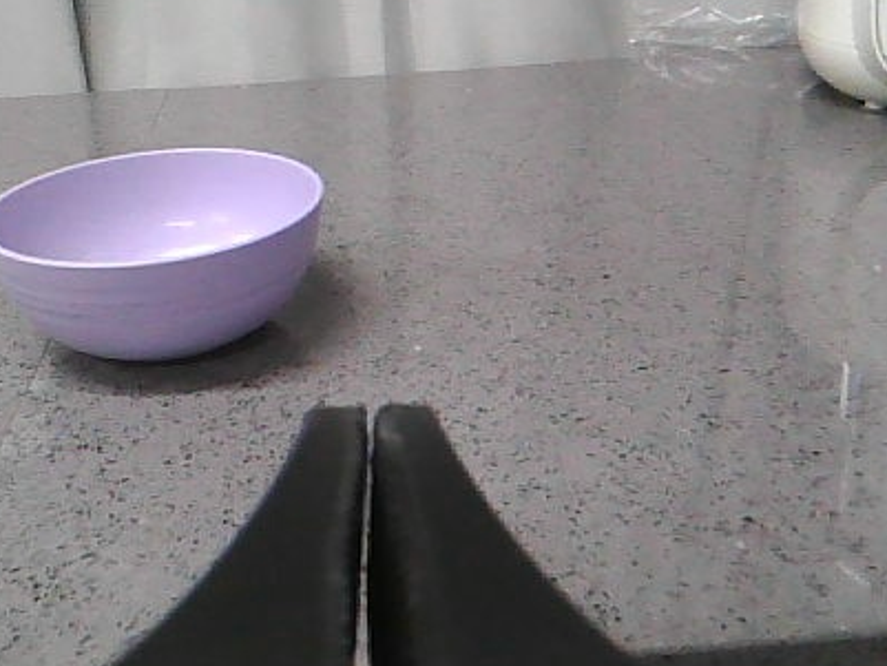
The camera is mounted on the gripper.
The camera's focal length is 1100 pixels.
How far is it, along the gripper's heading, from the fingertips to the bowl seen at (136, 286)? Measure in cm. Approximately 24.0 cm.
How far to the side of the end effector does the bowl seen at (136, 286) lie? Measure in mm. 77 mm to the left, approximately.
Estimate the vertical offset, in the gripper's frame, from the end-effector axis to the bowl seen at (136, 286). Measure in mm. It's 86 mm down.
